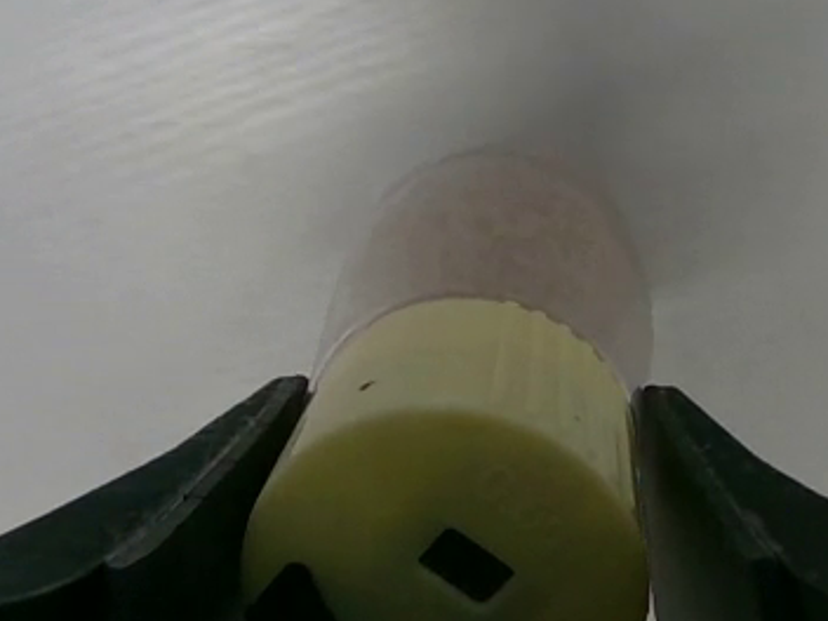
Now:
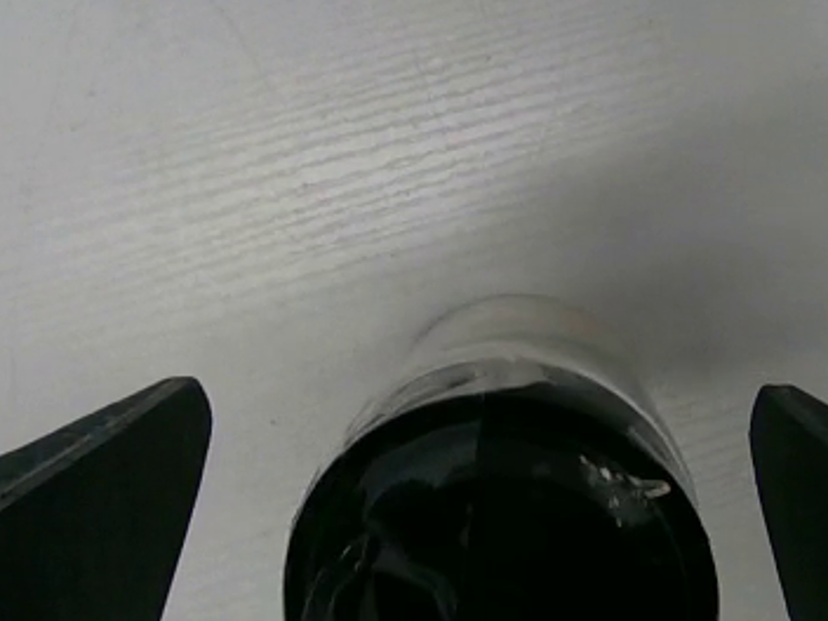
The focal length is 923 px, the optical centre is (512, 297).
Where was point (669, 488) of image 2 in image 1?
moved
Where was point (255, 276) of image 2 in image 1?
[152, 267]
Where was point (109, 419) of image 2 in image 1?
on the gripper
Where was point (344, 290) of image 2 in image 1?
[258, 270]
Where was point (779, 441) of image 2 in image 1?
on the gripper
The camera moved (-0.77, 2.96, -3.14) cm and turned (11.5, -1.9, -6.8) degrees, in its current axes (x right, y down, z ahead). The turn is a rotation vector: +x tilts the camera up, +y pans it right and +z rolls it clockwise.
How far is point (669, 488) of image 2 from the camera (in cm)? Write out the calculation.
Match in image 1: it moved, so can't triangulate
Depth ~ 11.9 cm
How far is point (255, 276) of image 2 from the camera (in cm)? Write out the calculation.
Match in image 1: (152, 267)
Lens distortion: small
Corrected for the turn = (152, 267) rotated by (-11.5, 1.9, 6.8) degrees = (179, 412)
Disparity in y = 412 - 276 = 136 px
Pixels from centre = 412 - 297 = 115 px
Depth = (focal length * move down - pixels from centre * move ahead) / disparity = (923 * 2.96 - 115 * (-3.14)) / 136 = (2732.08 - (-361.1)) / 136 = 3093.18 / 136 = 22.7 cm
